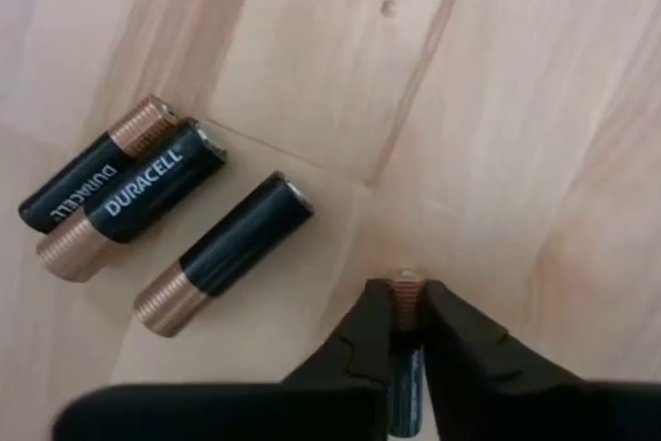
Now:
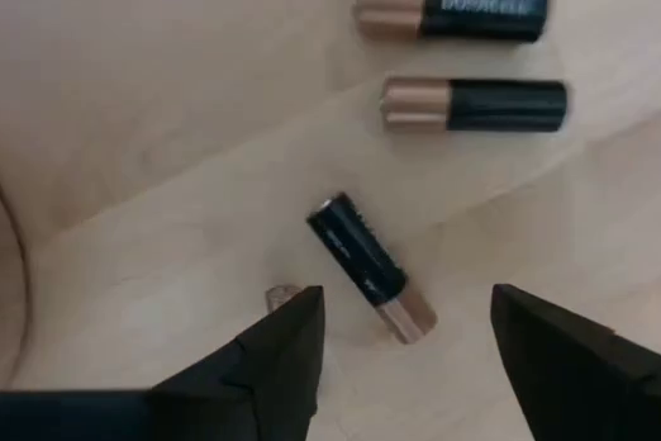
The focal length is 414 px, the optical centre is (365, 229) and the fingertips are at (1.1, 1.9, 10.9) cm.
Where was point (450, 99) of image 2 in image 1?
[188, 279]
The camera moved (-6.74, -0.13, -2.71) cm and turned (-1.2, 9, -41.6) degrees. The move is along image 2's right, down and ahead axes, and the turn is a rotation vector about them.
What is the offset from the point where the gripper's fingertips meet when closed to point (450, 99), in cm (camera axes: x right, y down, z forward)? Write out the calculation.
In image 1: (188, 279)
Lens distortion: small
With the camera's turn undone = (188, 279) rotated by (1.2, -9, 41.6) degrees = (126, 110)
Shift in x = 126 - 450 = -324 px
Pixels from centre = 126 - 365 = -239 px
Depth = (focal length * move right - pixels from centre * move ahead) / shift = (414 * (-6.74) - (-239) * (-2.71)) / (-324) = (-2790.36 - 647.69) / (-324) = -3438.05 / (-324) = 10.6 cm
Right of the camera = (x - centre x) * depth / focal length = (450 - 365) * 10.6 / 414 = 2.2 cm
Down from the camera = (y - centre y) * depth / focal length = (99 - 229) * 10.6 / 414 = -3.3 cm
From the fingertips = (right, down, depth) - fingertips = (2.2, -3.3, 10.6) - (1.1, 1.9, 10.9) = (1.1, -5.2, -0.3) cm
If I closed now, would that point be between the fingertips? no
